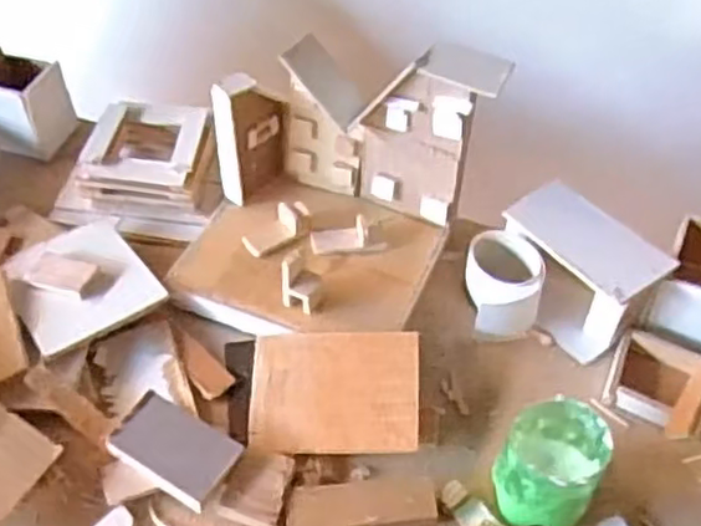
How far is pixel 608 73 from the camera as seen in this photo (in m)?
1.01

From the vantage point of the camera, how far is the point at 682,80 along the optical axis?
972mm

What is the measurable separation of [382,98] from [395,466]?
249 millimetres

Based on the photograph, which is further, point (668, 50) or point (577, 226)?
point (668, 50)

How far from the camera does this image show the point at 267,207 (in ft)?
2.13

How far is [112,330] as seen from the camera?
57.1 centimetres

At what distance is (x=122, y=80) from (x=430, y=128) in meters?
0.71

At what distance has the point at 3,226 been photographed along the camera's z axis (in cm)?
65.0

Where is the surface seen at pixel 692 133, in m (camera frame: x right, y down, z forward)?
(0.404, -0.153, 0.982)

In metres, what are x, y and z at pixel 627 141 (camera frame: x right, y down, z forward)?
(0.338, -0.149, 1.015)

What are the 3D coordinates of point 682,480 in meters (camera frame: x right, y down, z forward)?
(0.214, 0.140, 0.538)

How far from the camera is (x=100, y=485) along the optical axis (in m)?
0.52

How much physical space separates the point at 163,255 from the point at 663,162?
64.2cm

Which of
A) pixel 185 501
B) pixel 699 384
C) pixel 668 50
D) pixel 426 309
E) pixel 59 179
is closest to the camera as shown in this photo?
pixel 185 501

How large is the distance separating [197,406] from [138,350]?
0.212 feet

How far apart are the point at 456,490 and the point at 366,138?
263 mm

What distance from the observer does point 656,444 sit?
21.75 inches

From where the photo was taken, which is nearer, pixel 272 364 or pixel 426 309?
pixel 272 364

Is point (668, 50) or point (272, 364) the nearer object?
point (272, 364)

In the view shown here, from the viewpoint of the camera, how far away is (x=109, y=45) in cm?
116.9

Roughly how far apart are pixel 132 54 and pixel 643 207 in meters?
0.72

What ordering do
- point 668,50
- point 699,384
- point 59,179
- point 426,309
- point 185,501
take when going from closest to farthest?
point 185,501 < point 699,384 < point 426,309 < point 59,179 < point 668,50

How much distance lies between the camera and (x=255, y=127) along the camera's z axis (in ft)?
2.06
